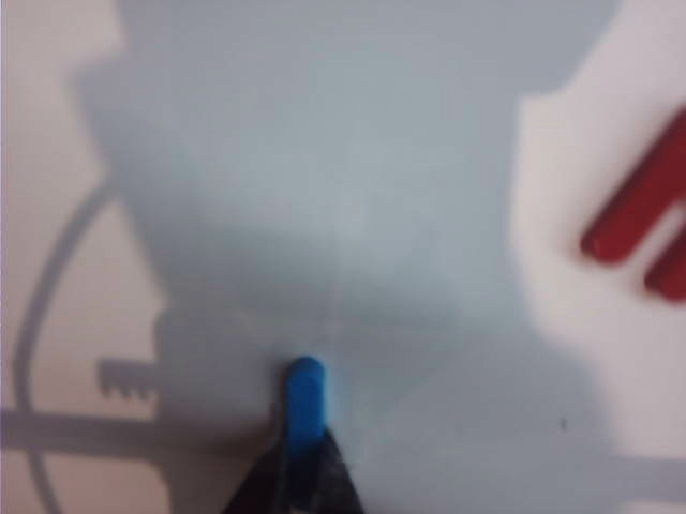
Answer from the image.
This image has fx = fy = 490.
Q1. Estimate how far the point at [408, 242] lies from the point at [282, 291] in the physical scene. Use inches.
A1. 0.9 in

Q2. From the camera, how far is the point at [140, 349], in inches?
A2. 3.6 in

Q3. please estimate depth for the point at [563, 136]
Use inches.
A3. 2.9 in

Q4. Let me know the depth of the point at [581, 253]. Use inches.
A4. 3.1 in

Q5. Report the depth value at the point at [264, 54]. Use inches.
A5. 2.9 in

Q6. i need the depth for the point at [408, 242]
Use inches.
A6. 3.2 in

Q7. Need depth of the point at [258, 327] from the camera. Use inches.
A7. 3.4 in

